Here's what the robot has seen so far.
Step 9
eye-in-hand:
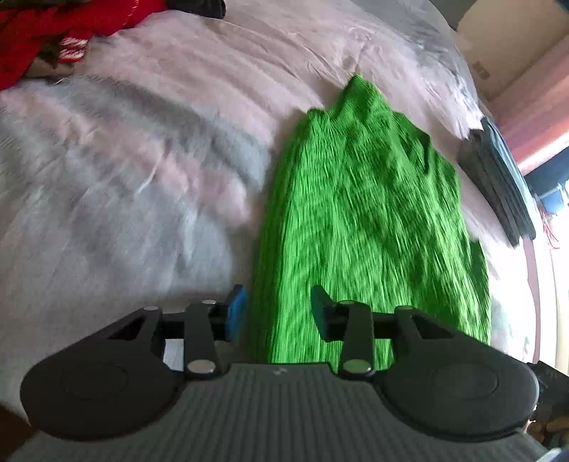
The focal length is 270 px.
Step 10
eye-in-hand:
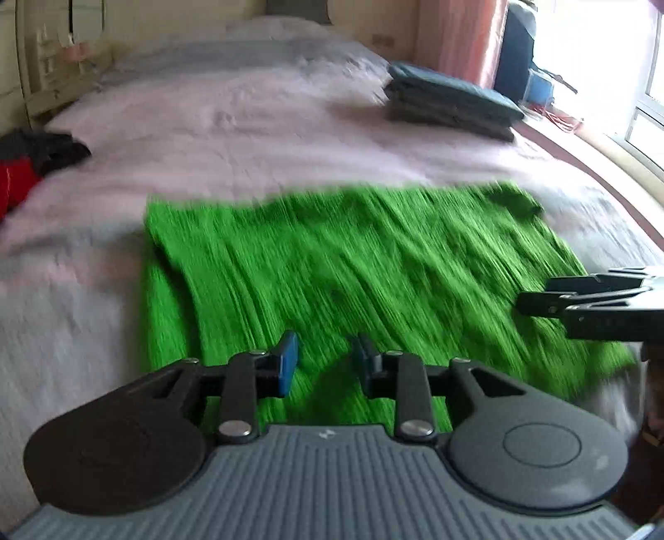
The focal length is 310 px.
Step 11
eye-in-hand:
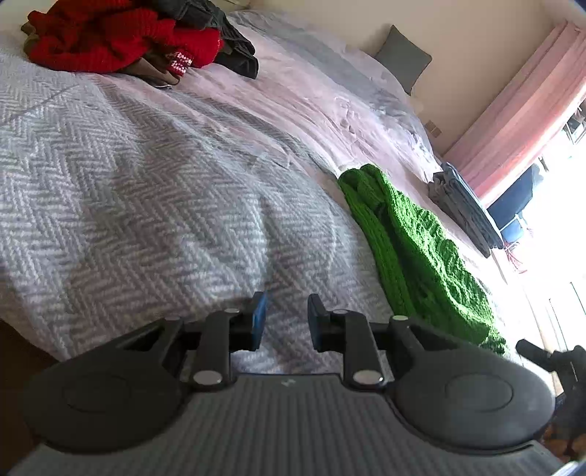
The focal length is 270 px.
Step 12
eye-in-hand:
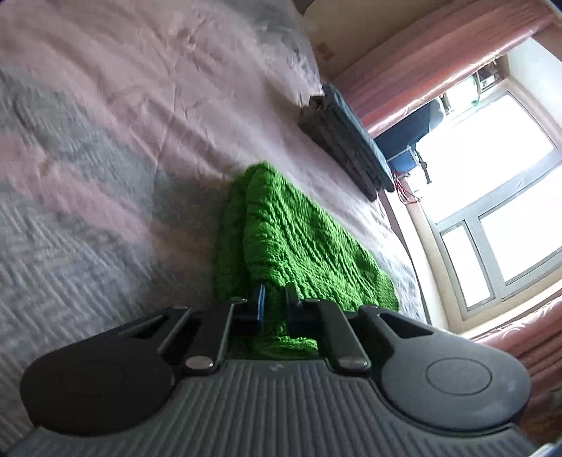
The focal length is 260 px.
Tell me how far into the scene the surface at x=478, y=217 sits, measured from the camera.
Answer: 60.7 inches.
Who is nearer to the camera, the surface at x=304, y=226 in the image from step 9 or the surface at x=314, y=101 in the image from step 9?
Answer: The surface at x=304, y=226 in the image from step 9.
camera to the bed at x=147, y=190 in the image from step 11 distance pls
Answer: 6.8 inches.
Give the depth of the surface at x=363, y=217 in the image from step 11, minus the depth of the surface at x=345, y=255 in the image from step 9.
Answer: 3.3 inches.
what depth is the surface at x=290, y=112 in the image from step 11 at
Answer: 19.6 inches.
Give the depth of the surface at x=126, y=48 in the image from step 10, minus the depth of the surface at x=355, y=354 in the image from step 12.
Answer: 48.2 inches.
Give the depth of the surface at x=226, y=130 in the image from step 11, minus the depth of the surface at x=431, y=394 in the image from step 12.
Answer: 9.8 inches.
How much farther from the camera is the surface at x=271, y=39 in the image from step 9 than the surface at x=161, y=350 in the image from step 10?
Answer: 9.0 inches.
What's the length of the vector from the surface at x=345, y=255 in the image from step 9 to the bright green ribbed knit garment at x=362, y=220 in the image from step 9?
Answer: 2.0 inches.
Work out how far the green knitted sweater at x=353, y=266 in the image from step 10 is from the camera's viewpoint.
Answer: 8.3 inches.
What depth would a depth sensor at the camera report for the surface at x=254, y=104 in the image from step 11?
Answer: 16.2 inches.
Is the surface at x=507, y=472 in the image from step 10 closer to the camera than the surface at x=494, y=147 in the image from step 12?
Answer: Yes.
